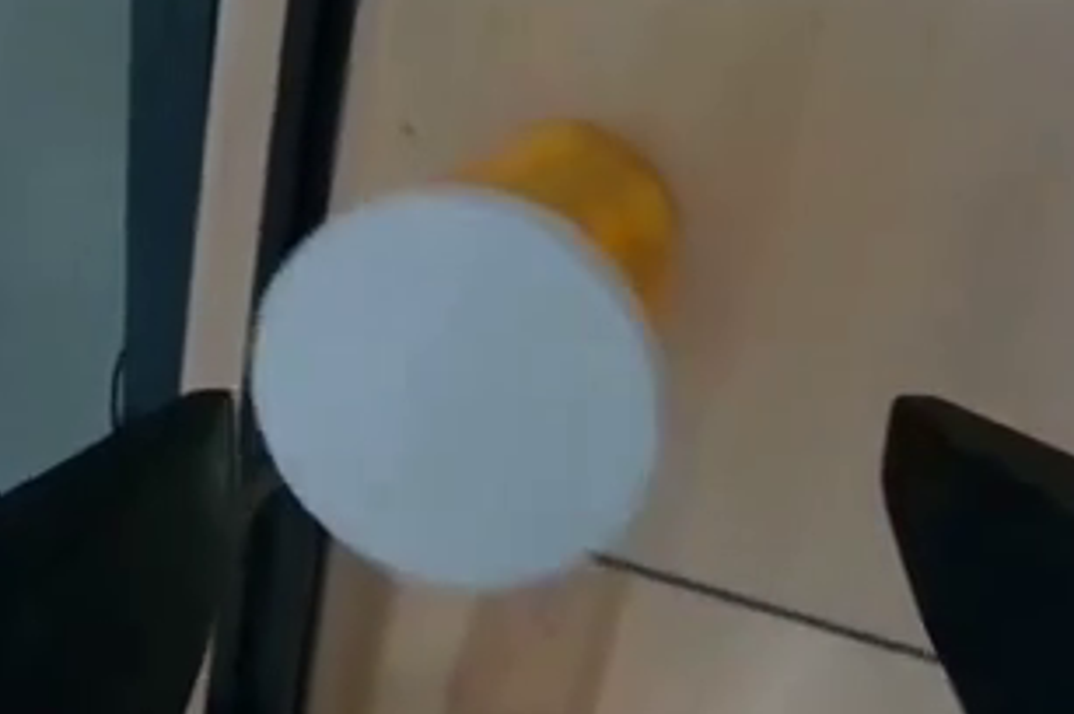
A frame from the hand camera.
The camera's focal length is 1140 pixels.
Operator: Do you know how wide the white cap seen at (x=456, y=362) is (meters)? No need to be exact.
Robot: 0.04
Operator: Say the depth of the white cap seen at (x=456, y=362). In meters, please. No need to be exact.
Robot: 0.12
